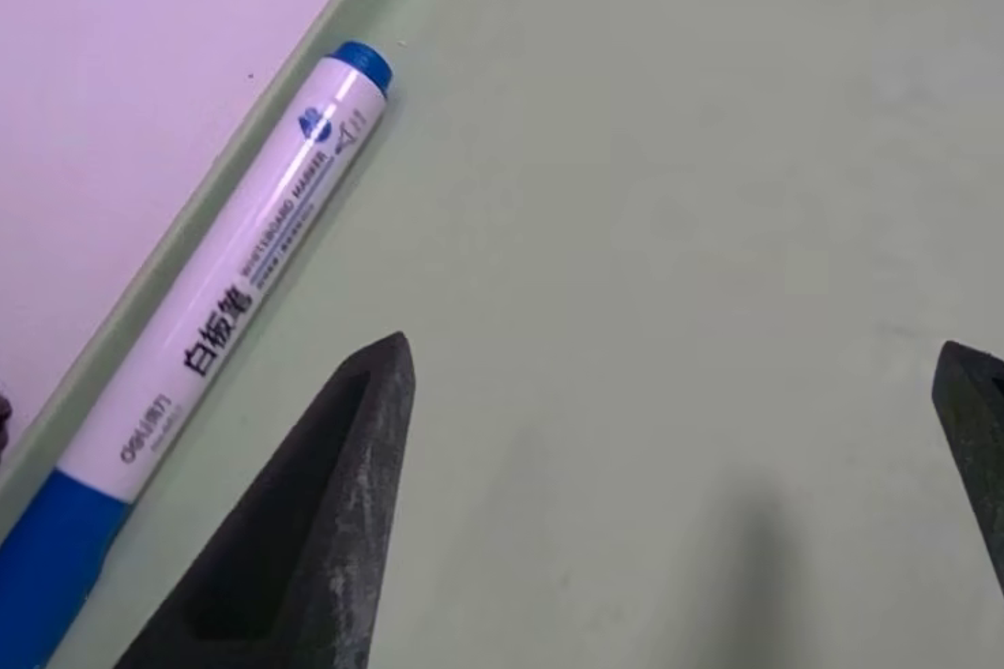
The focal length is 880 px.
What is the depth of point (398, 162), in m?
0.199
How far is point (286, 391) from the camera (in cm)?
18.4
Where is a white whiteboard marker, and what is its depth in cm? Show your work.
Position in the image: (203, 338)
Edge pixels: (136, 342), (207, 389)
Apparent span = sqrt((207 - 136)^2 + (389 - 342)^2) = 85 px
Actual span: about 1.6 cm
Depth = focal length * actual span / apparent span = 880 * 1.6 / 85 = 16.6 cm
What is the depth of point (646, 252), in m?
0.187
